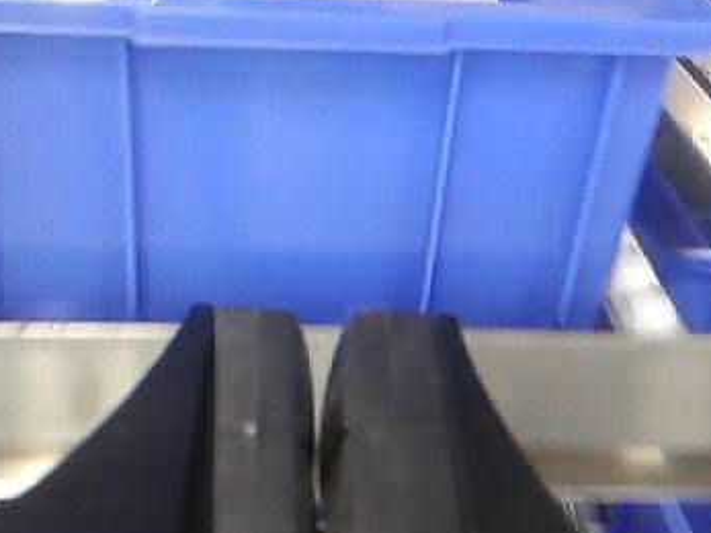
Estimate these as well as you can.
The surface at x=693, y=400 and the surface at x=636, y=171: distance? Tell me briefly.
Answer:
Close to 0.109 m.
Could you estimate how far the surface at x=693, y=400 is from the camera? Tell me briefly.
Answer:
Roughly 0.485 m.
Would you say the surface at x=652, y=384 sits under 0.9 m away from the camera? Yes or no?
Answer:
Yes.
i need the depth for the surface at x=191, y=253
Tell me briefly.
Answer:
Looks like 0.464 m.
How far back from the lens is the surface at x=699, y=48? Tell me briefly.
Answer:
About 0.411 m from the camera.
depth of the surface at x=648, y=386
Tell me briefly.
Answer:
Depth: 0.479 m.
